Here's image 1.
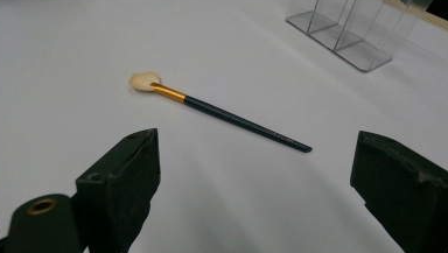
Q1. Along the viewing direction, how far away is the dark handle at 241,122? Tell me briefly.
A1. About 200 millimetres from the camera.

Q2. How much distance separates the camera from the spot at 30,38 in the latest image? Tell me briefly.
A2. Somewhere near 274 millimetres.

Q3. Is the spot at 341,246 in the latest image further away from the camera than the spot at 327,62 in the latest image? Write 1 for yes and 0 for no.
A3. 0

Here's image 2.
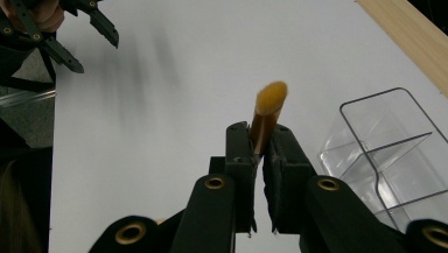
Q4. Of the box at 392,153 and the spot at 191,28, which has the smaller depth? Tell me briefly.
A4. The box at 392,153, I think.

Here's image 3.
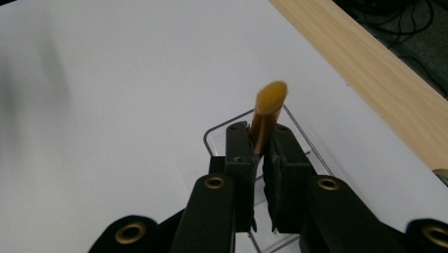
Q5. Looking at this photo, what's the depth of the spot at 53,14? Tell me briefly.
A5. The camera is 403 millimetres from the spot at 53,14.

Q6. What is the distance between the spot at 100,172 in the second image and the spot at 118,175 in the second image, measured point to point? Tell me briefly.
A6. About 26 millimetres, straight-line.

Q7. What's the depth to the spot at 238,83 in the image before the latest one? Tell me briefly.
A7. It's 359 millimetres away.

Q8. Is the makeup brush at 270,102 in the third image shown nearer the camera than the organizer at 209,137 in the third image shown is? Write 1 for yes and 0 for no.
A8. 1

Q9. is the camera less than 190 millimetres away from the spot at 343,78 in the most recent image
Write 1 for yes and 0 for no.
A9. 0

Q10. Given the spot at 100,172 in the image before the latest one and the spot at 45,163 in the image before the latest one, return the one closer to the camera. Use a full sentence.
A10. The spot at 100,172 in the image before the latest one is nearer the lens.

